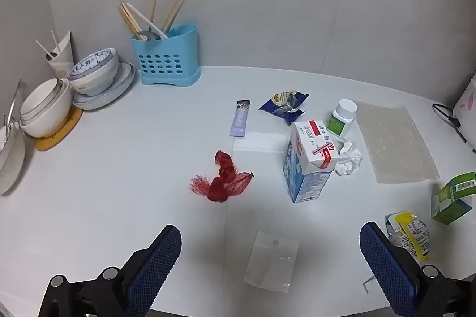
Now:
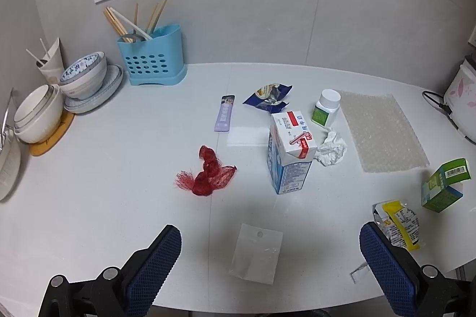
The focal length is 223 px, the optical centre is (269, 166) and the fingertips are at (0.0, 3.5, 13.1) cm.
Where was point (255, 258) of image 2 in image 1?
[271, 266]
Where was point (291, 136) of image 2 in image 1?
[313, 145]
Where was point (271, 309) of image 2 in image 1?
out of view
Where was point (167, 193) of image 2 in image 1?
[180, 197]
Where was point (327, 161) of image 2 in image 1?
[343, 171]
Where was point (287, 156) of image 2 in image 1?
[309, 166]
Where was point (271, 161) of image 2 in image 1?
[289, 169]
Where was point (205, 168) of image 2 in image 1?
[221, 174]
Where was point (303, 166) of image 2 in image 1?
[322, 176]
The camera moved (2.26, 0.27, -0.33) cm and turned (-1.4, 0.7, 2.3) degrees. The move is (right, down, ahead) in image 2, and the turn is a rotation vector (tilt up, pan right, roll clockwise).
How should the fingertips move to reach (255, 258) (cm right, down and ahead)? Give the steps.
Same point in image 1: (271, 266)
Lens distortion: too large to triangulate
Depth by eye: about 28.4 cm
Right of the camera: about -1.8 cm
Down from the camera: about 12.4 cm
Offset = (right, down, depth) - fingertips = (-1.8, 12.4, 28.4) - (0.0, 3.5, 13.1) = (-1.8, 8.9, 15.3) cm
Between the fingers? no
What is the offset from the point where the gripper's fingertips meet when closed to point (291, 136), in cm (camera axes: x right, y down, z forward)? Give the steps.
Same point in image 1: (313, 145)
Lens distortion: too large to triangulate
Depth by eye: about 26.4 cm
Right of the camera = (x - centre x) * depth / focal length = (291 - 269) * 26.4 / 223 = 2.6 cm
Down from the camera = (y - centre y) * depth / focal length = (136 - 166) * 26.4 / 223 = -3.6 cm
Offset = (right, down, depth) - fingertips = (2.6, -3.6, 26.4) - (0.0, 3.5, 13.1) = (2.6, -7.1, 13.3) cm
Between the fingers? no
